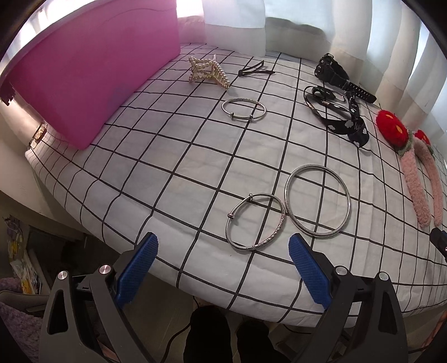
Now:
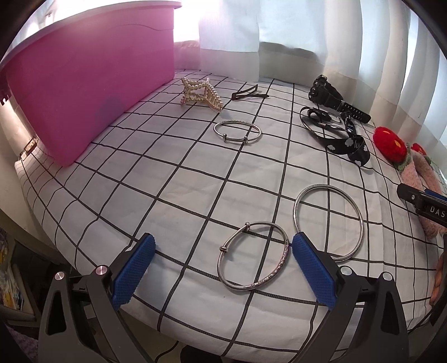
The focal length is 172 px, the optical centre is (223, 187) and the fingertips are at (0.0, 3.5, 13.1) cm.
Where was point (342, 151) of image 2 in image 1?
[343, 131]
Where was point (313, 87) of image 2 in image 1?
[319, 65]
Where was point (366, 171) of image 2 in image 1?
[364, 152]
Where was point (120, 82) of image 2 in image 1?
[127, 64]
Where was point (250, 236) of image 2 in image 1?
[252, 205]
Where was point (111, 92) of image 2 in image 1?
[119, 75]
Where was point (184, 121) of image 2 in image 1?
[194, 99]
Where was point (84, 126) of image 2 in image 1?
[96, 111]
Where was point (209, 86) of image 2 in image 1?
[216, 64]
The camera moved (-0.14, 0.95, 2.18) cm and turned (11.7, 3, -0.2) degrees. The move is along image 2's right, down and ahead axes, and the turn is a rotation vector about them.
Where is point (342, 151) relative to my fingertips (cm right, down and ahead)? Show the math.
Match in image 1: (343, 131)
Lens distortion: too large to triangulate
Depth by eye ≈ 15.8 cm
Right of the camera ≈ 13.6 cm
Down from the camera ≈ -4.0 cm
Offset = (right, down, depth) − fingertips = (13.6, -4.0, 15.8) − (0.0, 3.5, 13.1) = (13.6, -7.5, 2.7) cm
Is that point where the fingertips would close? no
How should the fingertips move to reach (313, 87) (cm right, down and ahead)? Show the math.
Match in image 1: (319, 65)
Lens distortion: too large to triangulate
Depth by eye ≈ 22.1 cm
Right of the camera ≈ 14.8 cm
Down from the camera ≈ -16.5 cm
Offset = (right, down, depth) − fingertips = (14.8, -16.5, 22.1) − (0.0, 3.5, 13.1) = (14.8, -20.0, 9.0) cm
Is that point where the fingertips would close? no
